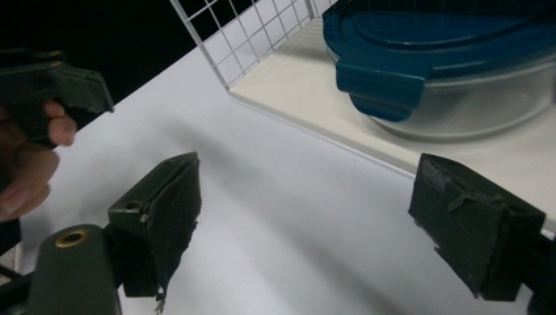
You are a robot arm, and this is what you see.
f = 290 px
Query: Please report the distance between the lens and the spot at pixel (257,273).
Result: 7.2 in
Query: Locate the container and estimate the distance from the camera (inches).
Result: (453,72), 4.9 in
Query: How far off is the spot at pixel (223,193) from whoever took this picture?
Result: 9.5 in
